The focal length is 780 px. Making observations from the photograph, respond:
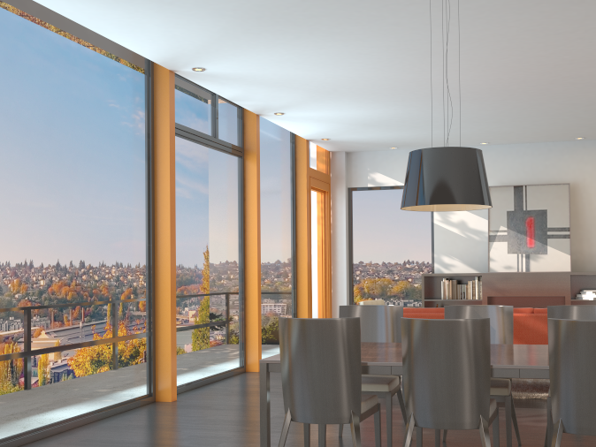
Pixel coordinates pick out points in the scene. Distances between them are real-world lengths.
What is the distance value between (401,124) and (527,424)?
17.2 feet

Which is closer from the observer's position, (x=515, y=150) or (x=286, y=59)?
(x=286, y=59)

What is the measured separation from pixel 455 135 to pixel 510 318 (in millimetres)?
6289

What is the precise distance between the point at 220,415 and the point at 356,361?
2.75 meters

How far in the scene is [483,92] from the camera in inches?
334

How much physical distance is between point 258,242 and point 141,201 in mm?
2476

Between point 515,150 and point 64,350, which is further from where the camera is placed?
point 515,150

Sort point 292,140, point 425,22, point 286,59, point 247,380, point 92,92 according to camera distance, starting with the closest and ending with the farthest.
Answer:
1. point 425,22
2. point 92,92
3. point 286,59
4. point 247,380
5. point 292,140

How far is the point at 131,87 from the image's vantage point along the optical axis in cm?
731

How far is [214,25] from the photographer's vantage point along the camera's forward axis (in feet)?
20.4

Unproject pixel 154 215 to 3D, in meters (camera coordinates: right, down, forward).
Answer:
(-1.36, -0.07, 7.56)

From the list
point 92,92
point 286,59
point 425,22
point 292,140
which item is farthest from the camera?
point 292,140

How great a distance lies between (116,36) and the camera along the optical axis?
21.5ft

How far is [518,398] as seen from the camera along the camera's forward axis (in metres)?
7.18

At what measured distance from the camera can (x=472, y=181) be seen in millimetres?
4590

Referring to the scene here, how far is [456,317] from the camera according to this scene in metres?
5.45

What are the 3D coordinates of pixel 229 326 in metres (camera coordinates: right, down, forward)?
(-0.80, 1.21, 9.21)

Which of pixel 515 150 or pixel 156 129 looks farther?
pixel 515 150

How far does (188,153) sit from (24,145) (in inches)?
104

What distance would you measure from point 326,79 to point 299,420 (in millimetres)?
4464

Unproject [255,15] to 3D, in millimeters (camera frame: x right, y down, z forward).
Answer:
(-311, -1561, 5991)

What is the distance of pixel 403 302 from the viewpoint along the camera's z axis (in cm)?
1246

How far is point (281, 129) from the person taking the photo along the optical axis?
36.5ft
